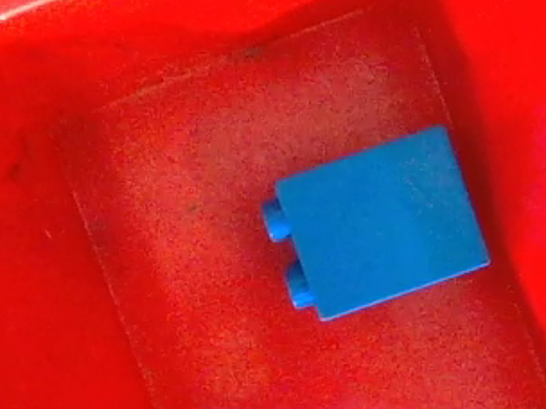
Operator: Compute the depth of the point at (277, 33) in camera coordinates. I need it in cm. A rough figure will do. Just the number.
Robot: 17
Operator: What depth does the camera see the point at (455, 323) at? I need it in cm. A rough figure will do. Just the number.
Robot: 18
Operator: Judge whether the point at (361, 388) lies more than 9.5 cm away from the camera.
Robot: yep
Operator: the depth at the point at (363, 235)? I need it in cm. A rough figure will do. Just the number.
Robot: 15
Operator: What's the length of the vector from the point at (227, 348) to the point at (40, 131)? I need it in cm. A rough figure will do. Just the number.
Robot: 7
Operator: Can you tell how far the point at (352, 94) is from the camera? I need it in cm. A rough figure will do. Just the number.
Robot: 18
